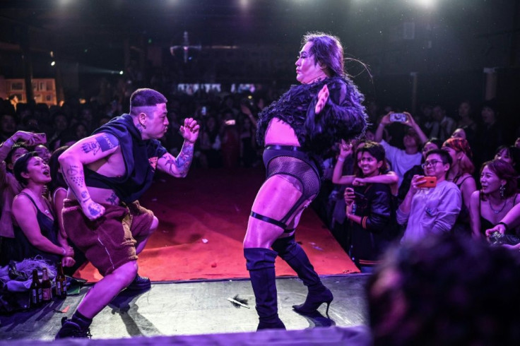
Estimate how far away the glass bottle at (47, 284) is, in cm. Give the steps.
Opposite edges: (45, 268), (47, 302)
True size ~ 24.0 cm
Size in the image = sqrt((47 - 45)**2 + (302 - 268)**2) = 34 px
Focal length ~ 450 px
Distance = focal length * true size / size in the image = 450 * 24.0 / 34 = 317.6 cm
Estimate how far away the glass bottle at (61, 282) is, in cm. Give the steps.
Opposite edges: (61, 261), (61, 298)
True size ~ 27.4 cm
Size in the image = 298 - 261 = 37 px
Distance = focal length * true size / size in the image = 450 * 27.4 / 37 = 333.2 cm
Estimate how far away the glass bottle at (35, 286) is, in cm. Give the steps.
Opposite edges: (35, 269), (35, 307)
True size ~ 26.2 cm
Size in the image = 307 - 269 = 38 px
Distance = focal length * true size / size in the image = 450 * 26.2 / 38 = 310.3 cm
